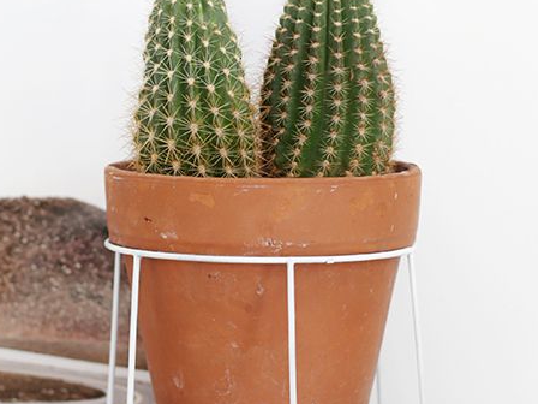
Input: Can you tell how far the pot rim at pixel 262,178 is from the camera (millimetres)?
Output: 1240 mm
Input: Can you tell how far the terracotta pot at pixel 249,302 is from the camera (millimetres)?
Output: 1245 mm
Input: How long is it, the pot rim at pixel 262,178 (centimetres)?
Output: 19.0 cm
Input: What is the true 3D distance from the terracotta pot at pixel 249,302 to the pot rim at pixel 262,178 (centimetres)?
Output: 7.8 cm
